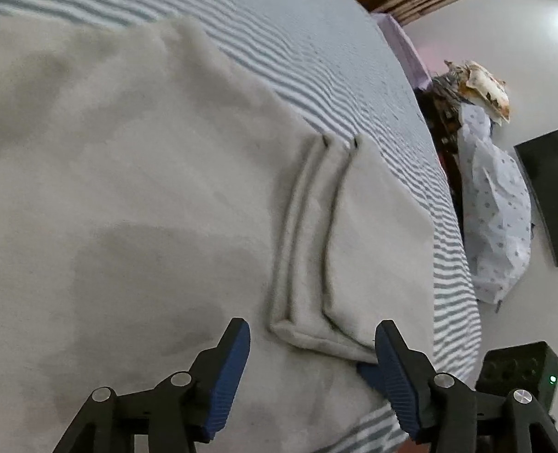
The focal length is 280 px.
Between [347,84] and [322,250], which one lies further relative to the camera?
[347,84]

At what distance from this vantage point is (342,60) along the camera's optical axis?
415mm

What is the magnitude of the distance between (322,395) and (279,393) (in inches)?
1.48

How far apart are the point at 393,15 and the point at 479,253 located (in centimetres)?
310.9

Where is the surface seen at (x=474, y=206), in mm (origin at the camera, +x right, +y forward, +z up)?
(1129, 1358, 140)

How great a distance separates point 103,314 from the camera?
97mm

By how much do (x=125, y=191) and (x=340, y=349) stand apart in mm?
157

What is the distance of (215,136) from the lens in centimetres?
15.9

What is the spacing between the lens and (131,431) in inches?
2.33

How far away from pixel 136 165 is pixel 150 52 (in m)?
0.067

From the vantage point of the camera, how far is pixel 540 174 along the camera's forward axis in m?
1.310

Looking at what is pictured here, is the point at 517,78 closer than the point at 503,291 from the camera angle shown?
No

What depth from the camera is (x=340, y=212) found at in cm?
20.1

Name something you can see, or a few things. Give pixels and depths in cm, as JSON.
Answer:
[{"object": "striped bed", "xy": [263, 8], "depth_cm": 28.3}]

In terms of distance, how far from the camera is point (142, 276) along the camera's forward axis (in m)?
0.115

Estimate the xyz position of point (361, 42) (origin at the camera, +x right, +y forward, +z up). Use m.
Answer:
(0.202, 0.613, 0.499)

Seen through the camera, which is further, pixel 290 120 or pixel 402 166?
pixel 402 166

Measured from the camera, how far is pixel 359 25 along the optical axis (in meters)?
0.719
